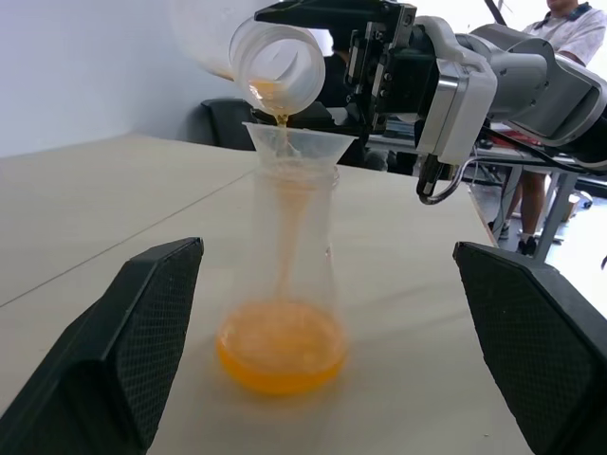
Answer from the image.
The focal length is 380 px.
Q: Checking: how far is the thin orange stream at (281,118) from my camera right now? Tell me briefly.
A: In camera coordinates, the thin orange stream at (281,118) has a depth of 20.4 cm.
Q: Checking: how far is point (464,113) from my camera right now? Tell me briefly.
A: In camera coordinates, point (464,113) has a depth of 18.2 cm.
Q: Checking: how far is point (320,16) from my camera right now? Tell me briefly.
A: In camera coordinates, point (320,16) has a depth of 19.0 cm.
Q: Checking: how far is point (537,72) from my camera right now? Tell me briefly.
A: In camera coordinates, point (537,72) has a depth of 24.0 cm.
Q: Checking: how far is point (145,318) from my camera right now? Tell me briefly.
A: In camera coordinates, point (145,318) has a depth of 6.6 cm.
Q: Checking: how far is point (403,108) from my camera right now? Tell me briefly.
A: In camera coordinates, point (403,108) has a depth of 19.9 cm.
